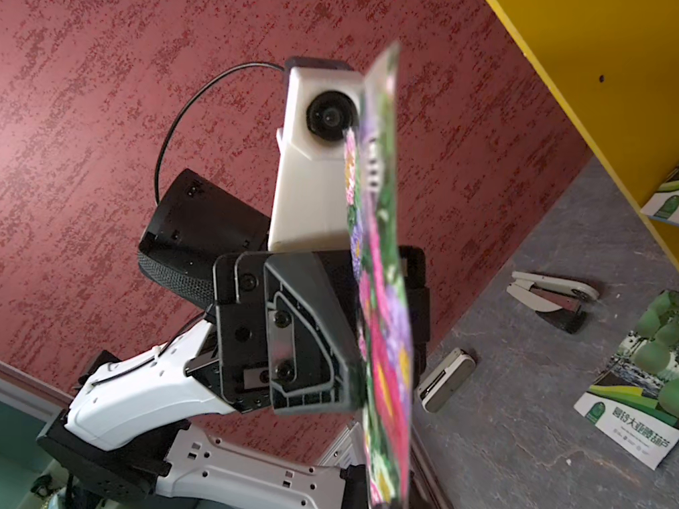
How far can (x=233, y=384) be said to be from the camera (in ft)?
0.701

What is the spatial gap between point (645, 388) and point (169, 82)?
2.324 ft

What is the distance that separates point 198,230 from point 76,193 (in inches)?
20.08

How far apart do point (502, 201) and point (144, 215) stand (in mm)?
601

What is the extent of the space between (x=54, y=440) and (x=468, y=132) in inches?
26.94

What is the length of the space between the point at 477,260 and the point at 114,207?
1.988 ft

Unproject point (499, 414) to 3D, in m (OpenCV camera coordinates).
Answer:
(0.225, 0.207, 0.594)

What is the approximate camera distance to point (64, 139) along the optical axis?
67.4 centimetres

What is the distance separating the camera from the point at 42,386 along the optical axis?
750 mm

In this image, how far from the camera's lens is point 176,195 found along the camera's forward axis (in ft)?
0.887

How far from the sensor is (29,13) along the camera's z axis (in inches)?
24.86

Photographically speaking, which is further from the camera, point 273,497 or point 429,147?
point 429,147

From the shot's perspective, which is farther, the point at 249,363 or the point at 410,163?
the point at 410,163

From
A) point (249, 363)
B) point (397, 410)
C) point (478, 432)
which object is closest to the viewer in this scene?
point (397, 410)

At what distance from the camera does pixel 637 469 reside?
412 mm

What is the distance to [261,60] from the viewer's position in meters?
0.688

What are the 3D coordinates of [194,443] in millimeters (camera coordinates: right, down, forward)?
(-151, 189, 501)

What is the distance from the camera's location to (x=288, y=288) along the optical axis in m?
0.181

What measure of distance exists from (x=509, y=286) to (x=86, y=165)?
641 mm

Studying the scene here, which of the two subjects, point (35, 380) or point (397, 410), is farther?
point (35, 380)

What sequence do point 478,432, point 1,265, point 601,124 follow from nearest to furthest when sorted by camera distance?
point 601,124 < point 478,432 < point 1,265

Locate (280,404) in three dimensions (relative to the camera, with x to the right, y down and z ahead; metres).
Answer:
(-0.024, 0.060, 0.195)

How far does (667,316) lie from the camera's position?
47.2 centimetres
